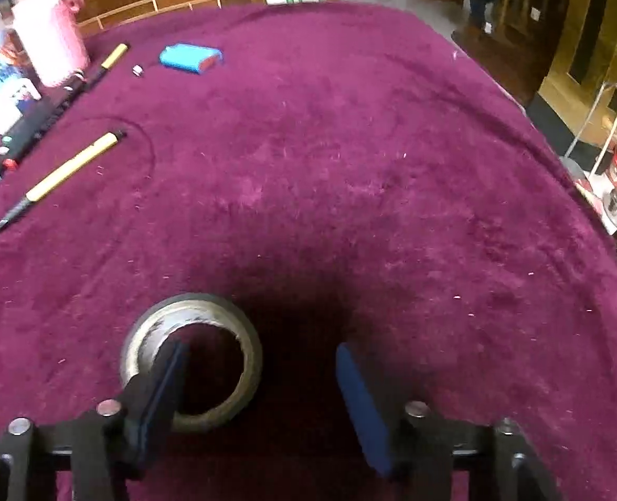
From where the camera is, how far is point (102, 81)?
0.929ft

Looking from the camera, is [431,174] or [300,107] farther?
[300,107]

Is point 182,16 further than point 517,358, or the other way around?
point 182,16

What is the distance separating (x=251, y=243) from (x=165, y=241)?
4.8 cm

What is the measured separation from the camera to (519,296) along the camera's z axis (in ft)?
0.48

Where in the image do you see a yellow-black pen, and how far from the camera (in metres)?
(56, 182), 0.185 metres

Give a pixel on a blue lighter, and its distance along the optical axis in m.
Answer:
(190,56), 0.266 m

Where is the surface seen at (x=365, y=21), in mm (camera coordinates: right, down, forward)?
(93, -318, 364)

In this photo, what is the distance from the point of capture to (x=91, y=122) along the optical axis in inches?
9.17

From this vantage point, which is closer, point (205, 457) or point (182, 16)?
point (205, 457)

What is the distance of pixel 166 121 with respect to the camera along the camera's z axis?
0.735 feet

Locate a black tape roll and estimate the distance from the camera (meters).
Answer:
[247,371], 0.110 meters

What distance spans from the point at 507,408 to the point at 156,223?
20.8 cm

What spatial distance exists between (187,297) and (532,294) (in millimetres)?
178

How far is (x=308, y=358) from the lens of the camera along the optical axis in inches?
5.17

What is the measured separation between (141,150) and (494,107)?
30.3 centimetres

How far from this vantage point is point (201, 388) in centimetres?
12.2

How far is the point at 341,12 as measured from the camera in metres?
0.38

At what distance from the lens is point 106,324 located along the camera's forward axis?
134 mm

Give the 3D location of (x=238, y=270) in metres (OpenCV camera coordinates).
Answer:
(-0.034, 0.010, 0.153)
